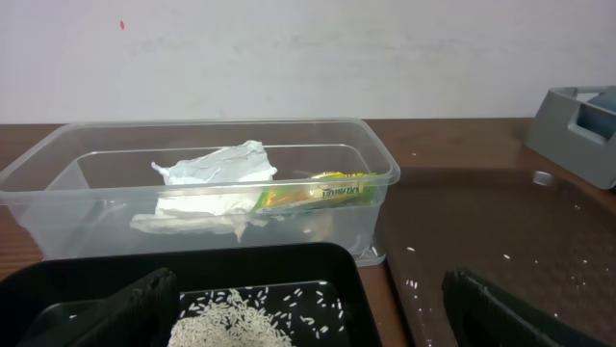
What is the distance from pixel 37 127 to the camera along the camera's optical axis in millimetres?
545

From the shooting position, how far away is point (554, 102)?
505 mm

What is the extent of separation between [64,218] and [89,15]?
394 millimetres

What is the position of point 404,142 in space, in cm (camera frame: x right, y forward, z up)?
(16.7, 55.4, 5.6)

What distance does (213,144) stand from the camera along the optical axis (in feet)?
1.26

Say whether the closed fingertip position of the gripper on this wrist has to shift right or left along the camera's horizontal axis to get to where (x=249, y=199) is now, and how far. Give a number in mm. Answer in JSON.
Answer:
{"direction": "left", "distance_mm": 52}

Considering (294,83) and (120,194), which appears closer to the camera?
(120,194)

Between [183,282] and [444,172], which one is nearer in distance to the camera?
[183,282]

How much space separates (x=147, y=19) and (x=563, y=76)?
31.62 inches

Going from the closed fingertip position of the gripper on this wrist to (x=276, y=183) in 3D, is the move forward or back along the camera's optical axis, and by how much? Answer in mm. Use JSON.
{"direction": "forward", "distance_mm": 171}

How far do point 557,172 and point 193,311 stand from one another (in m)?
0.55

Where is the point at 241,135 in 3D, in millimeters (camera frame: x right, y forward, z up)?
(-85, 384, 47)

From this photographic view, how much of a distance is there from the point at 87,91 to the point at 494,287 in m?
0.66

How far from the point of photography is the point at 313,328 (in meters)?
0.25

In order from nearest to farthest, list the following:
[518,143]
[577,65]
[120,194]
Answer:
1. [120,194]
2. [518,143]
3. [577,65]

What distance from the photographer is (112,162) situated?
372mm

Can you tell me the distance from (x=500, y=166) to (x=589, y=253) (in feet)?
0.61

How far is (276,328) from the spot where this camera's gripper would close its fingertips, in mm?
179

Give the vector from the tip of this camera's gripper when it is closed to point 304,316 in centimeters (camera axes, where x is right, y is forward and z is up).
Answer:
(-0.4, 16.3, -8.4)

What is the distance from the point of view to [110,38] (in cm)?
50.3

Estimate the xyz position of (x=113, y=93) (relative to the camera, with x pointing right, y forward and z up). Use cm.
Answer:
(-35.0, 54.9, 14.3)

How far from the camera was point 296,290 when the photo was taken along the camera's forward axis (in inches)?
11.03

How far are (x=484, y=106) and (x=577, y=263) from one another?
421 millimetres

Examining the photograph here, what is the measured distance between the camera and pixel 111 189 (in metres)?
0.24

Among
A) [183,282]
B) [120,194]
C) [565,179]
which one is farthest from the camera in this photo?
[565,179]

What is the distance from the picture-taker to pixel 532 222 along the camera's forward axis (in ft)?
1.24

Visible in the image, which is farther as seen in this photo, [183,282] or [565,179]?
[565,179]
